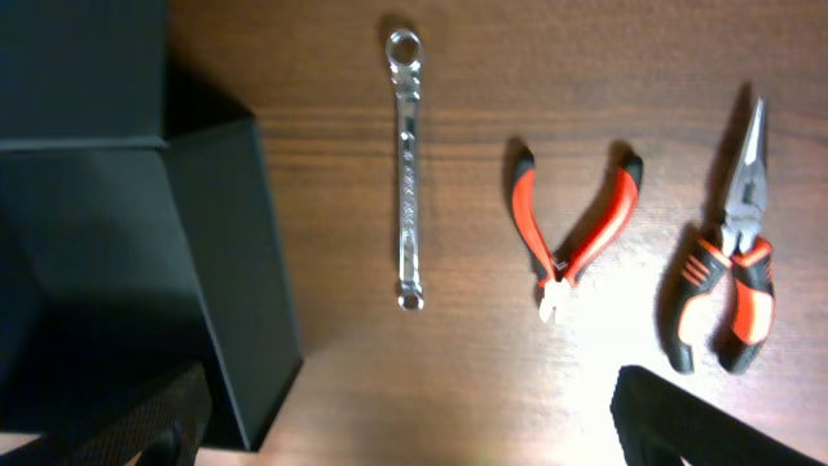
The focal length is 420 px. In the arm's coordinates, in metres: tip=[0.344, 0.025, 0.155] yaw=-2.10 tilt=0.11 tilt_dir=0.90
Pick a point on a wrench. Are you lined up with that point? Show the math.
Wrench: pixel (408, 168)
Spot straight below the gripper: (442, 179)
Gap right in the picture ≈ -0.020 m
Gap up in the picture ≈ 0.007 m
Picture right, in the arm's axes = (cos(yaw), sin(yaw)) = (cos(-2.10), sin(-2.10)) = (-0.505, -0.863)
Picture up, in the arm's axes = (-sin(yaw), cos(yaw)) = (0.863, -0.505)
Move = gap right × picture right + gap up × picture up = -0.020 × (-0.505, -0.863) + 0.007 × (0.863, -0.505) = (0.016, 0.014) m
New position = tip + move = (0.344, 0.025) + (0.016, 0.014) = (0.360, 0.039) m
Distance to move = √(0.016² + 0.014²) = 0.021 m
Lined up (within 0.02 m)? 0.021 ≥ 0.02, so no
